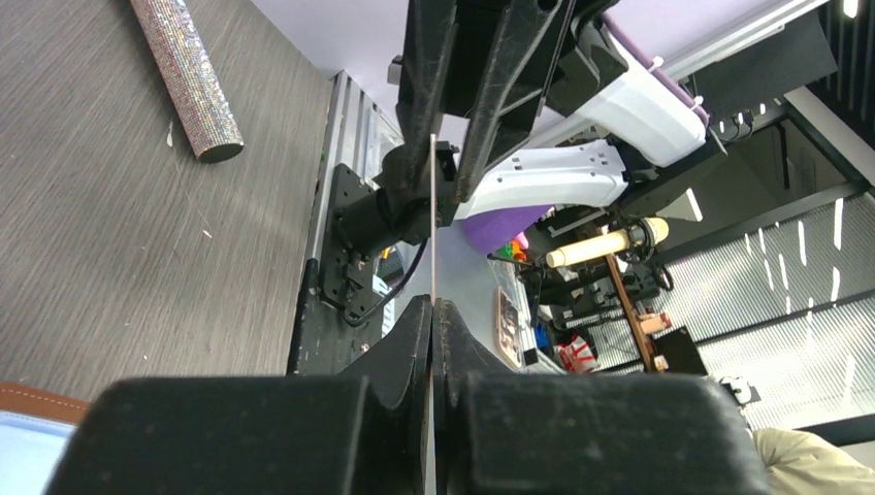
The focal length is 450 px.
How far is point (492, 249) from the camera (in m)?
0.86
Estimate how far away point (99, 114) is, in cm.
31.8
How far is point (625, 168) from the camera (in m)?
0.48
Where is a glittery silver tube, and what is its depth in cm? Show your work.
Location: (201, 102)
Endpoints: (166, 85), (211, 66)
Apparent span = sqrt((211 - 166)^2 + (85 - 66)^2) = 49 px
Real span: about 3.9 cm
Depth = focal length * real span / apparent span = 450 * 3.9 / 49 = 35.8 cm
